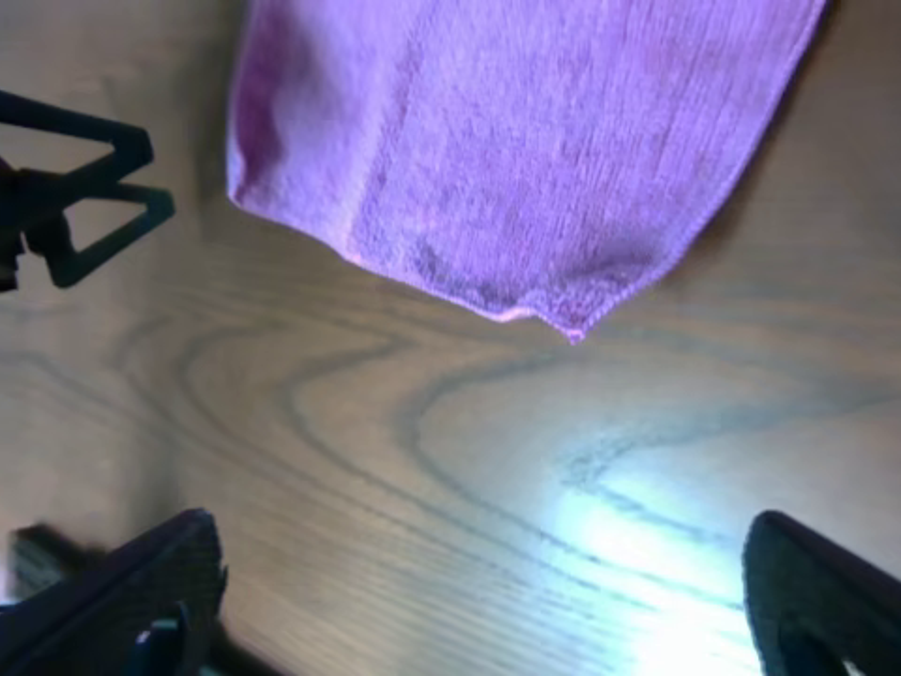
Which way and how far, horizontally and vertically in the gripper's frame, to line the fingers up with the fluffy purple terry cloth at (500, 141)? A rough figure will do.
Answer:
1 centimeter right, 4 centimeters up.
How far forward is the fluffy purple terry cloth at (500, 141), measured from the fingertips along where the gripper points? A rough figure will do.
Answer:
19 centimeters.
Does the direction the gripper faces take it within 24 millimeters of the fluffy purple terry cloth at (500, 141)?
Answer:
No.
